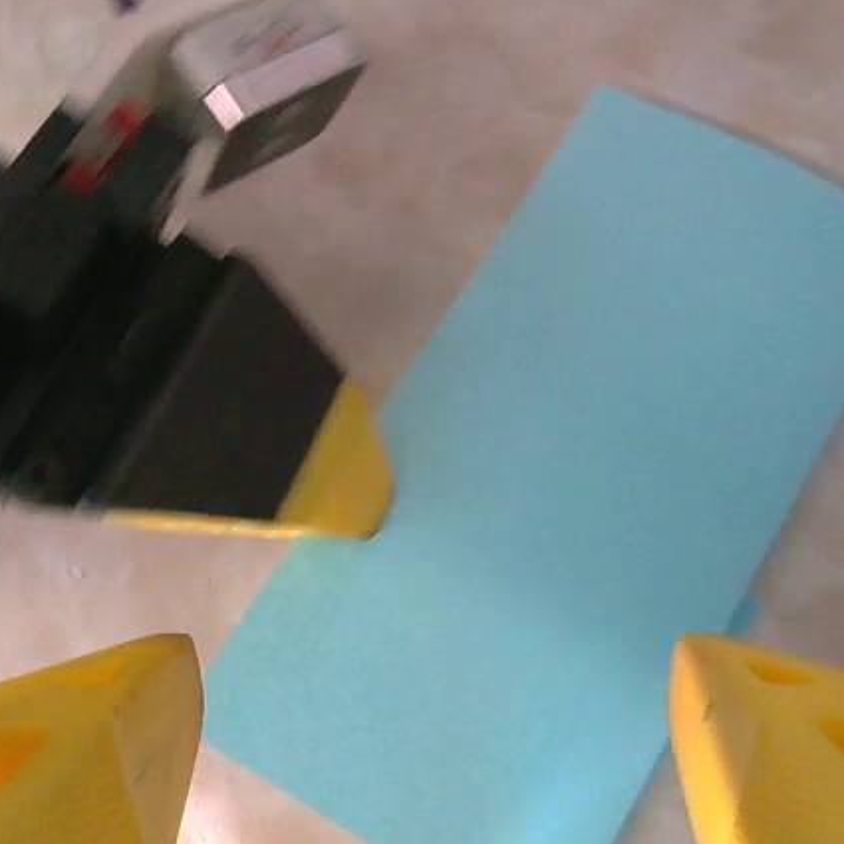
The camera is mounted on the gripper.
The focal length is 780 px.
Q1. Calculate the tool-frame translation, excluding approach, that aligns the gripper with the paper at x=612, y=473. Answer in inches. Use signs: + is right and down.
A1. [1.9, 1.7]

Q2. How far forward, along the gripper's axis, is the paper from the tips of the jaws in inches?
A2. 4.4

